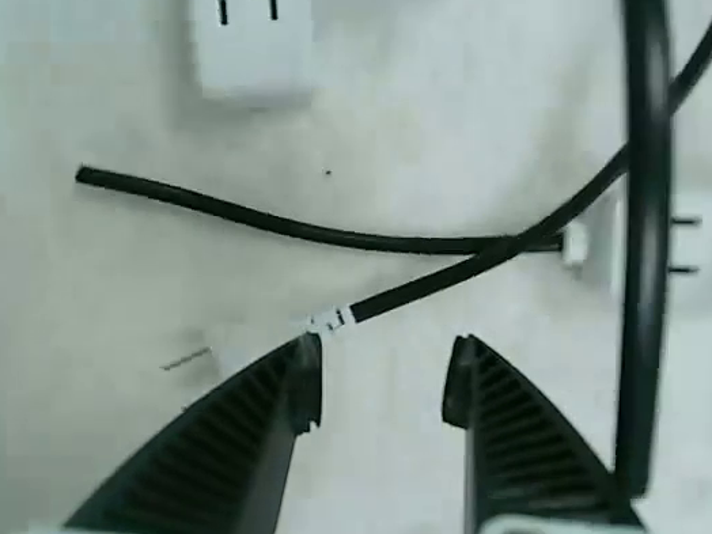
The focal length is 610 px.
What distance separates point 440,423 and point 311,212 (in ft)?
0.227

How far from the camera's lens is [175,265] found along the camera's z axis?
0.174m

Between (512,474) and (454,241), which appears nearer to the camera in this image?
(512,474)

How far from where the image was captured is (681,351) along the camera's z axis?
165 mm

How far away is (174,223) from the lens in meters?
0.173

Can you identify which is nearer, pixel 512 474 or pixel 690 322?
pixel 512 474

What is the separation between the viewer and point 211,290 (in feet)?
0.570

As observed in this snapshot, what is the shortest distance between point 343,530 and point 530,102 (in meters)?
0.130

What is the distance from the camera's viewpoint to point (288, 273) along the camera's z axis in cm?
17.2

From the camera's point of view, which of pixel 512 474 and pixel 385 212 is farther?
pixel 385 212

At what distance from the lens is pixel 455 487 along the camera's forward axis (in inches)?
6.76

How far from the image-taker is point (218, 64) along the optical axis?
0.491ft

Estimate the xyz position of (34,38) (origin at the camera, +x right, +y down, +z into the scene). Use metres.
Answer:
(-0.088, -0.063, 0.172)

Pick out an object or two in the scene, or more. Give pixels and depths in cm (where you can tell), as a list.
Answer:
- white outlet socket (247, 16): 14.8 cm
- black wire (464, 275)
- white plug (681, 246)
- small pale plug (212, 355): 17.5 cm
- thick black cable (647, 227)

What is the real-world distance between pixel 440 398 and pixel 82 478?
10.7 centimetres

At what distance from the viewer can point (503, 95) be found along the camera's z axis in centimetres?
16.5

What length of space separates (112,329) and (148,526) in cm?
10.5

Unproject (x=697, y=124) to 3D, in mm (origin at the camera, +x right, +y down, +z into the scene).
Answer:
(90, -38, 162)
